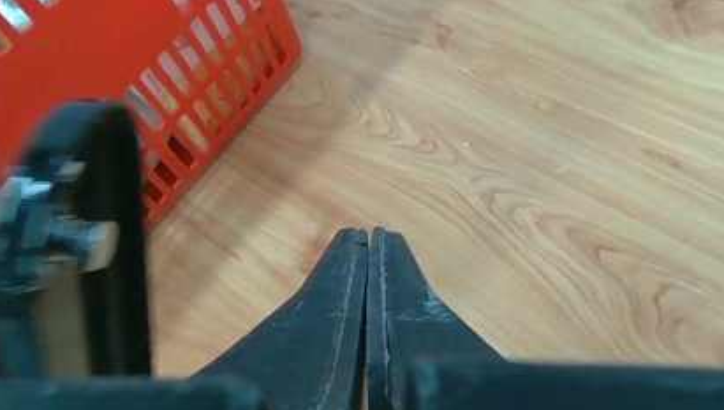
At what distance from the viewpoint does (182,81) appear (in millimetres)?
483

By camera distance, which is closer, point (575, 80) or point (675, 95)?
point (675, 95)

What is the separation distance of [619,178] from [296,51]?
0.249m

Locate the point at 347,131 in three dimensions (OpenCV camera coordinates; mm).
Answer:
(-10, -52, 523)

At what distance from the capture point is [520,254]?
434 millimetres

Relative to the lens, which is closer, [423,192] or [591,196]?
[591,196]

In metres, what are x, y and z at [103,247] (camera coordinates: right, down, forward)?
(-0.038, 0.006, 0.111)

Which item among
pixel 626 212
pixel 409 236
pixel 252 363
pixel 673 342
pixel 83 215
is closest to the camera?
pixel 252 363

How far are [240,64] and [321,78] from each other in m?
0.067

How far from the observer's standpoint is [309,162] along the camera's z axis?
1.706ft

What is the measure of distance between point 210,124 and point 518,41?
22.0 centimetres

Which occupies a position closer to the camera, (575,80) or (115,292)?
(115,292)

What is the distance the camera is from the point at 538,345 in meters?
0.406

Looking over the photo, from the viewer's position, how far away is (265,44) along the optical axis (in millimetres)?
523

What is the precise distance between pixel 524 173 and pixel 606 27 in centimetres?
12.0

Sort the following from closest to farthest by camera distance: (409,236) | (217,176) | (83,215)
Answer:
(83,215), (409,236), (217,176)

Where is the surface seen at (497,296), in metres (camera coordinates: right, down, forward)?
(0.076, 0.051, 0.427)

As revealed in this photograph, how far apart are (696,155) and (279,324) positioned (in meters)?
0.388

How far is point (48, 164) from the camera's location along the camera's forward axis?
10.1 centimetres

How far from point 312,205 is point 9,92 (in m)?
0.196

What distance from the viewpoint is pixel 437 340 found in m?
0.091

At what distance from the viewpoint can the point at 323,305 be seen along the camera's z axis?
0.104 meters

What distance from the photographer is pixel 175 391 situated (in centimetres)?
3.5
